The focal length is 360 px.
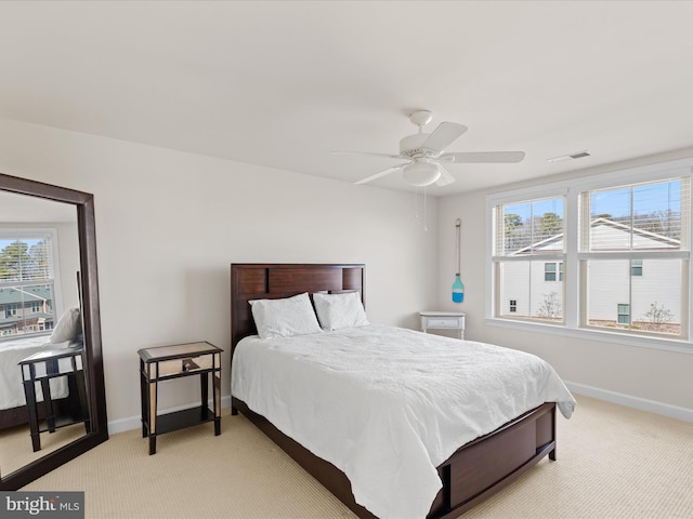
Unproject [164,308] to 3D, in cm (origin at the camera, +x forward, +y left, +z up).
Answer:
(335, 172, -46)

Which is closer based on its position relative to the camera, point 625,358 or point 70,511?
point 70,511

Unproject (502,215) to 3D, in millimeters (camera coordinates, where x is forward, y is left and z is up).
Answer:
(4941, -2173, 609)

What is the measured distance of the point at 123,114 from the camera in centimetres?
259

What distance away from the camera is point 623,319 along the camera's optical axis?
12.6 ft

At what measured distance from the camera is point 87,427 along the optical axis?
2.83m

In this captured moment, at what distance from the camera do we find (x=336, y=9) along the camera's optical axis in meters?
1.53

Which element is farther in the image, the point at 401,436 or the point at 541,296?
the point at 541,296

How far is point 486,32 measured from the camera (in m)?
1.68

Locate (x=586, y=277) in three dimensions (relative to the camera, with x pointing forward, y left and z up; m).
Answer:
(4.11, -2.77, -0.21)

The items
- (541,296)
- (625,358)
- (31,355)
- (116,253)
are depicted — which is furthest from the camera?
(541,296)

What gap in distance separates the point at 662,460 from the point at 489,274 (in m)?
2.69

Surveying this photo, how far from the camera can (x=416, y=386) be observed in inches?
79.8

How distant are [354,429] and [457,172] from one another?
3201 millimetres

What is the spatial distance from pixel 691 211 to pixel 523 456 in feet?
9.50

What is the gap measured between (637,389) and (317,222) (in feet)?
12.7

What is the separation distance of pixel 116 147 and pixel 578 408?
507 centimetres

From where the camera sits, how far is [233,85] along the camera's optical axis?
2.19 meters

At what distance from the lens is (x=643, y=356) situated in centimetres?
360

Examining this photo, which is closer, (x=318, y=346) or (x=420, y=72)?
(x=420, y=72)

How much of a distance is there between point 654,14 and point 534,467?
9.08 ft

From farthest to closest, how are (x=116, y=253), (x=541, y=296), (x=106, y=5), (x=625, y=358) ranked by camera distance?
(x=541, y=296) > (x=625, y=358) > (x=116, y=253) > (x=106, y=5)

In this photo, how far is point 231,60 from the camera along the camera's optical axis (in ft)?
6.27
